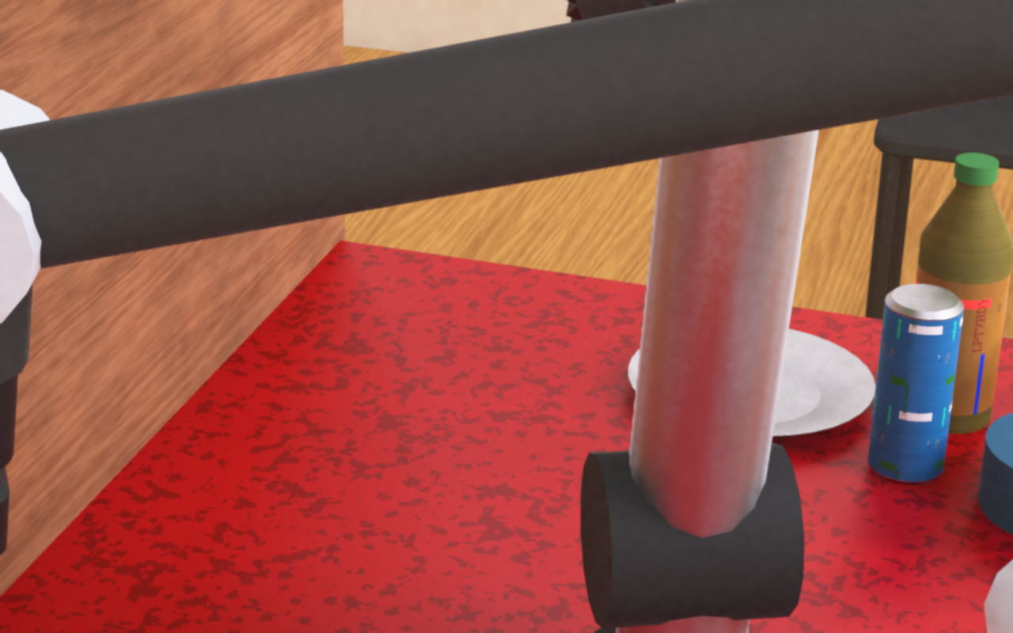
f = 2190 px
Can you tell me whether the bottle seen at 976,277 or the surface at 646,587 is closer to the camera? -> The surface at 646,587.
Can you tell me whether the can seen at 915,383 or the surface at 275,259 is closer to the camera? -> The can seen at 915,383.
Can you tell me whether the surface at 573,562 or the surface at 384,21 is closer to the camera? -> The surface at 573,562.
The surface at 934,388 — depth? Give it in metres. -> 1.49 m.
What distance separates the surface at 836,596 from the camera? Give it in metres. -> 1.40 m.
